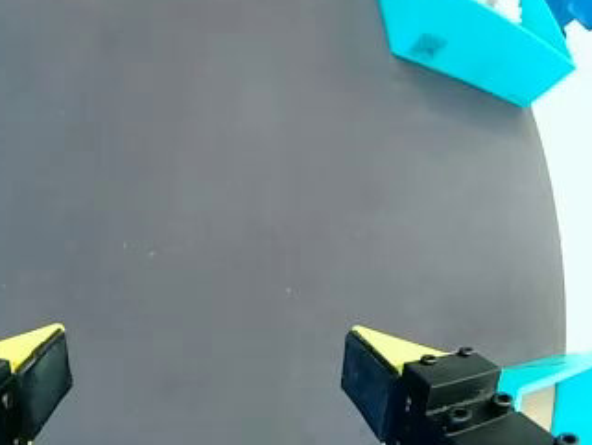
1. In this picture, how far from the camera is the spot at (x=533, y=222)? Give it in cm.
51.6 centimetres.
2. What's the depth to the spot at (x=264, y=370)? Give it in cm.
32.4 centimetres.
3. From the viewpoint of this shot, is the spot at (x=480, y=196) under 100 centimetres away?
Yep.
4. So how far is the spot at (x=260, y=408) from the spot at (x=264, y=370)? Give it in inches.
1.4 inches.
